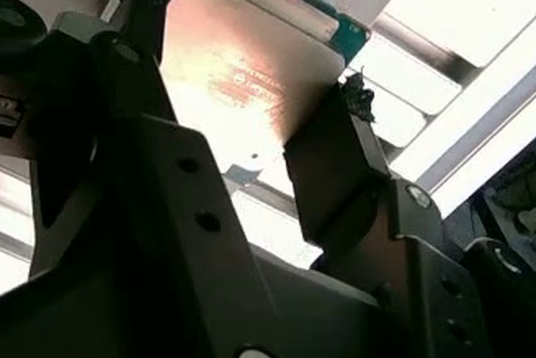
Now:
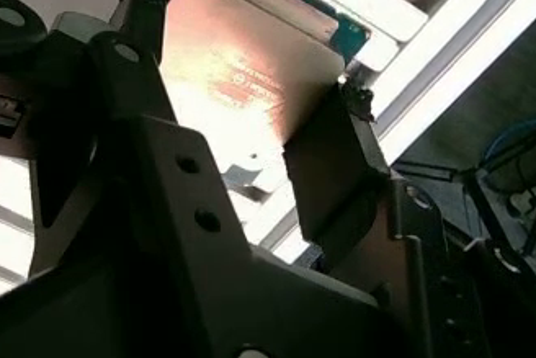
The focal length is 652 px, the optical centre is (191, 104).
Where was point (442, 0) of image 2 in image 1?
[477, 69]
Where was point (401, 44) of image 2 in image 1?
[428, 118]
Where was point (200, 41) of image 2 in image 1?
moved
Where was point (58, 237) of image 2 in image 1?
on the gripper
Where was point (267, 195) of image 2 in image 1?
hidden
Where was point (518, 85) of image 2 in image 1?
hidden
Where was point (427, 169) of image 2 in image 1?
hidden
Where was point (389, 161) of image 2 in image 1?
hidden
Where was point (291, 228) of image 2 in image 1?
hidden
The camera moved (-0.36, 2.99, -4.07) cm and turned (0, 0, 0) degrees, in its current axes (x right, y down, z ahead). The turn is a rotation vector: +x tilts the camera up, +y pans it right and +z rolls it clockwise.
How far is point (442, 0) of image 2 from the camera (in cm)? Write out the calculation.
Same point in image 1: (477, 69)
Lens distortion: small
With the camera's turn undone = (477, 69) rotated by (0, 0, 0) degrees = (477, 69)
Parallax in y = 69 − 0 = 69 px
Pixels from centre = 69 − 104 = -35 px
Depth = (focal length × move down − pixels from centre × move ahead) ÷ parallax = (652 × 2.99 − (-35) × (-4.07)) ÷ 69 = (1949.48 − 142.45) ÷ 69 = 1807.03 ÷ 69 = 26.2 cm
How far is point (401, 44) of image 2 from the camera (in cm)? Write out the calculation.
Same point in image 1: (428, 118)
Lens distortion: small
With the camera's turn undone = (428, 118) rotated by (0, 0, 0) degrees = (428, 118)
Parallax in y = 118 − 44 = 74 px
Pixels from centre = 118 − 104 = 14 px
Depth = (focal length × move down − pixels from centre × move ahead) ÷ parallax = (652 × 2.99 − 14 × (-4.07)) ÷ 74 = (1949.48 − (-56.98)) ÷ 74 = 2006.46 ÷ 74 = 27.1 cm
